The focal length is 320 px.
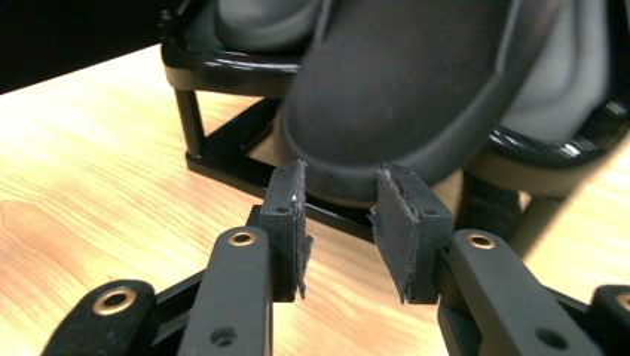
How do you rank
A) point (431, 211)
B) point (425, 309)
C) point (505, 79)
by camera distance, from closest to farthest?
point (431, 211), point (505, 79), point (425, 309)

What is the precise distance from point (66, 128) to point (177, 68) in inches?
8.22

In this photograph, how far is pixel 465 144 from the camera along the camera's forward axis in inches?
5.33

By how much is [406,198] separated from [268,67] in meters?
0.136

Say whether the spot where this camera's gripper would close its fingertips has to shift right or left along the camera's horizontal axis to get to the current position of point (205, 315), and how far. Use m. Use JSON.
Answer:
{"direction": "left", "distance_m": 0.026}

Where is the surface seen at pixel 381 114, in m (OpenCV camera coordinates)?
(0.032, -0.031, 0.154)

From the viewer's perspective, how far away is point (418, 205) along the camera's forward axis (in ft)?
0.260

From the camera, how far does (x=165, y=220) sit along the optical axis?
0.778 ft

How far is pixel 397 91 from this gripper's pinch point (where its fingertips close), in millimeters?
71

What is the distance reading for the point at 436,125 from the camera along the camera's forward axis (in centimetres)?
13.9

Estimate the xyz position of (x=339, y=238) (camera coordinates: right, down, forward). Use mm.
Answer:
(18, 42, 230)

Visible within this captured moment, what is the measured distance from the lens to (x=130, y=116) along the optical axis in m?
0.348

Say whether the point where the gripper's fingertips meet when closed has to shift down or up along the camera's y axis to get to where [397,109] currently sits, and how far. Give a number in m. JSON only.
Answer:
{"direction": "up", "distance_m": 0.041}

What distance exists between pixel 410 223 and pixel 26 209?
0.288 metres

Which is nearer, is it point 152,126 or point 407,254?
point 407,254

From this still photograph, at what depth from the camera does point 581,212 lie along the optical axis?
0.861 ft

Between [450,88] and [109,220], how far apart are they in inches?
9.48

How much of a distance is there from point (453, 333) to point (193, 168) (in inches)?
9.95

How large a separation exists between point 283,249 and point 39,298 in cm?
19.6

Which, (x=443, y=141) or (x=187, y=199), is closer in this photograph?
(x=443, y=141)

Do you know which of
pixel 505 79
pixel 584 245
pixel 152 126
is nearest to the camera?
pixel 505 79

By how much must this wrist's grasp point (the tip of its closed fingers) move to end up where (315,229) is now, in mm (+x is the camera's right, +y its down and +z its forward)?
(-8, 29, 123)

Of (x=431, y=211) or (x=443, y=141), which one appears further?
(x=443, y=141)

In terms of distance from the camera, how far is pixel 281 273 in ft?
0.259

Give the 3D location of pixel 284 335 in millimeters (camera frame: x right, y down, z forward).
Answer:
(-16, 87, 177)

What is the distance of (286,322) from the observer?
0.183 meters

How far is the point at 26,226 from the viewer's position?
227 mm
